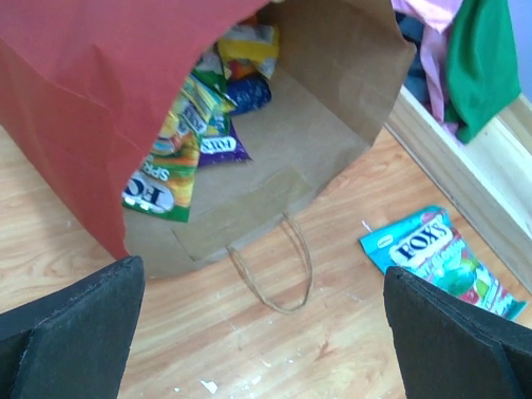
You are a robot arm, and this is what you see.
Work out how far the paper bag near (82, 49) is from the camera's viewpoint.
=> 23.8 centimeters.
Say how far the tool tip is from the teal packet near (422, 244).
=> 37.4 centimeters.
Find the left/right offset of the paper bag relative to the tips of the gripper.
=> Left by 10.8 centimeters.
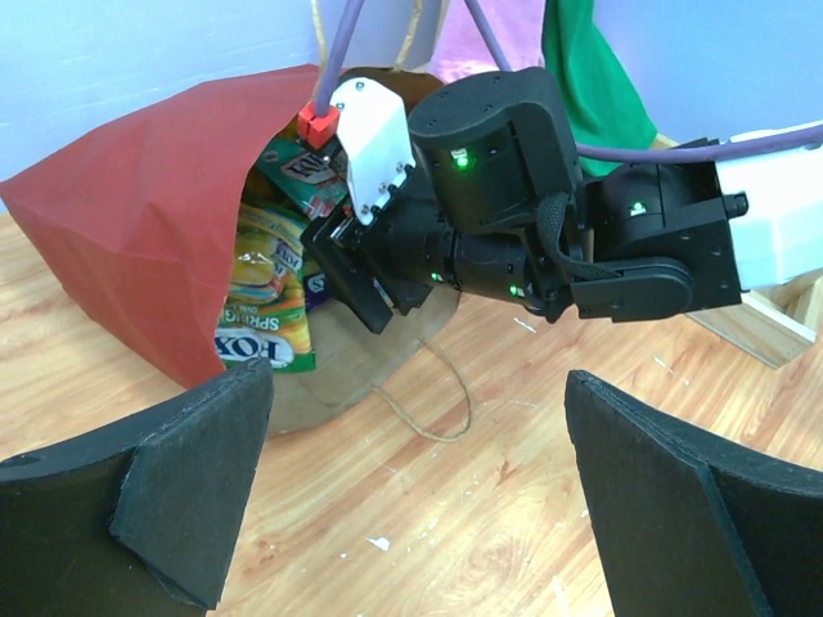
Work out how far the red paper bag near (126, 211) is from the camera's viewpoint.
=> 30.0 centimeters.
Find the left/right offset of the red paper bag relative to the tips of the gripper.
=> Left by 17.9 centimeters.
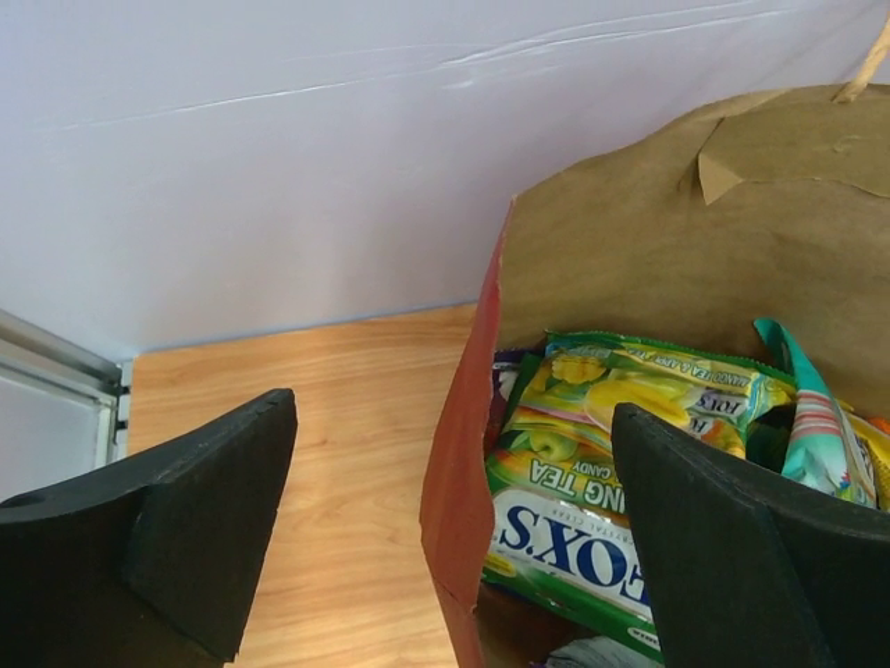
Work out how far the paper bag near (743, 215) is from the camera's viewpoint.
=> 22.8 centimeters.
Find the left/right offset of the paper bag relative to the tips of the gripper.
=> Right by 12.1 centimeters.
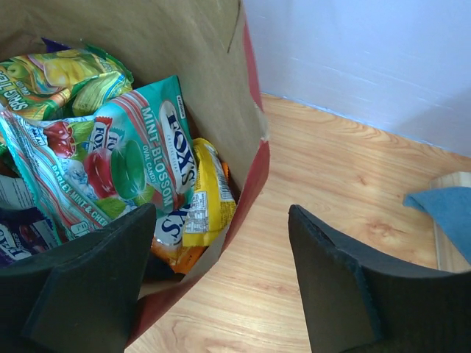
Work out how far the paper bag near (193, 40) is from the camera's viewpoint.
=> 22.8 centimeters.
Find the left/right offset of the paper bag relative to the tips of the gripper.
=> Left by 2.5 centimeters.
